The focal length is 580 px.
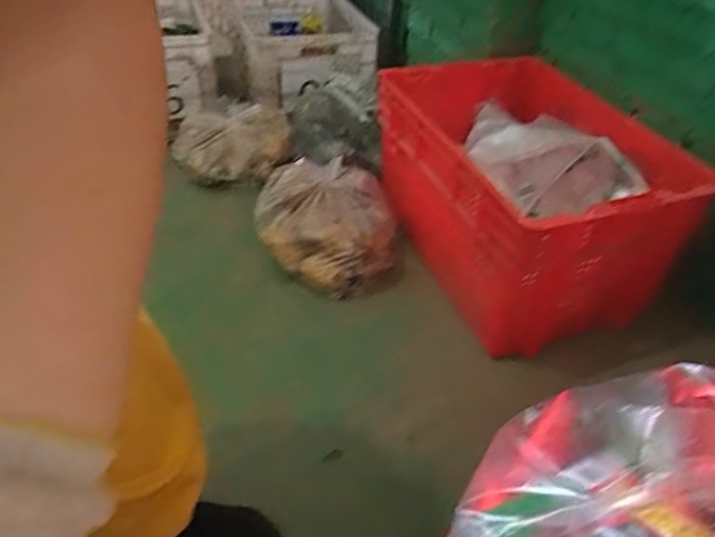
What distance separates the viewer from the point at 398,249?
1245mm

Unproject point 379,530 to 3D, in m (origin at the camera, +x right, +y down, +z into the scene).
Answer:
(0.032, 0.367, 0.812)

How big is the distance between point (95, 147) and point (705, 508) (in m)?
0.536

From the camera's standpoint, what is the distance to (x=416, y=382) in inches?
37.74

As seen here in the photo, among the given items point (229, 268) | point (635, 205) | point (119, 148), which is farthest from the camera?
point (229, 268)

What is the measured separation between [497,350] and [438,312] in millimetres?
133

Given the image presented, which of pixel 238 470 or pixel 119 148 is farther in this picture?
pixel 238 470

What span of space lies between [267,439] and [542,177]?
697 millimetres

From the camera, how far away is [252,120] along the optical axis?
1.390 metres

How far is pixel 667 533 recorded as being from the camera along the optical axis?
0.478 meters

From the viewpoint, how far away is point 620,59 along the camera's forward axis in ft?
3.789

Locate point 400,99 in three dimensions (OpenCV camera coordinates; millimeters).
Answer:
(83, -323, 1108)

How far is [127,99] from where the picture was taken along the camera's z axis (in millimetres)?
251

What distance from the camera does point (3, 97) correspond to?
9.71 inches

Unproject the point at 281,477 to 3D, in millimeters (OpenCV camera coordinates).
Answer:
(-113, 316, 885)

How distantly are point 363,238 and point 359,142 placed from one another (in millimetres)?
379

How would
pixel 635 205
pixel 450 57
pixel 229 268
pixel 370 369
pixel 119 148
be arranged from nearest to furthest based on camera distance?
pixel 119 148, pixel 635 205, pixel 370 369, pixel 229 268, pixel 450 57

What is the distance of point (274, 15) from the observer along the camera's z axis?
6.546ft

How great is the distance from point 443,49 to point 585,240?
2.606ft

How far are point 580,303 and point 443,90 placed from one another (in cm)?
63.4

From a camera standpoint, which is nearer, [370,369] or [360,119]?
[370,369]

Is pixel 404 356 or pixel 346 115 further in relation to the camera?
pixel 346 115

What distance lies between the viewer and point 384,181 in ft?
4.271
